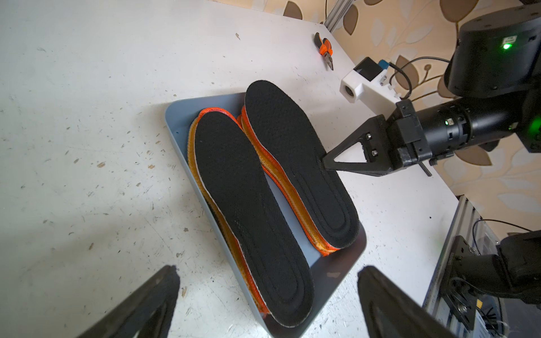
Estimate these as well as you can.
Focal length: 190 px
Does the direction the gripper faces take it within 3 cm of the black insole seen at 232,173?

no

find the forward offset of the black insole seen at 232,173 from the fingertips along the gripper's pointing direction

Around 5.1 in forward.

